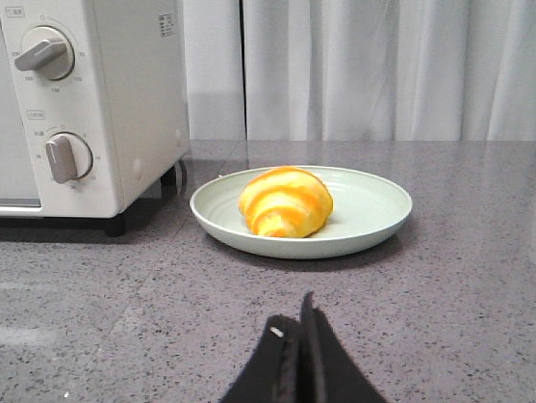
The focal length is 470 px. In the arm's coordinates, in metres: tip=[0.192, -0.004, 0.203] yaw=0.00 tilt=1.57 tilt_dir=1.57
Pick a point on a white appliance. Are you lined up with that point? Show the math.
White appliance: pixel (85, 113)
Where the gripper would land, going straight down: below the image
Error right in the image ≈ -0.153 m
Error up in the image ≈ 0.256 m
Image right, in the arm's axes = (cos(yaw), sin(yaw)) = (cos(0.00), sin(0.00)) = (1.000, 0.000)
Image up, in the arm's axes = (-sin(yaw), cos(yaw)) = (0.000, 1.000)
Move = error right · image right + error up · image up = -0.153 · (1.000, 0.000) + 0.256 · (0.000, 1.000) = (-0.153, 0.256) m
Goal = tip + move = (0.192, -0.004) + (-0.153, 0.256) = (0.039, 0.252) m
Distance to move = √((-0.153)² + 0.256²) = 0.298 m
Lined up (within 0.02 m)? 0.298 ≥ 0.02, so no
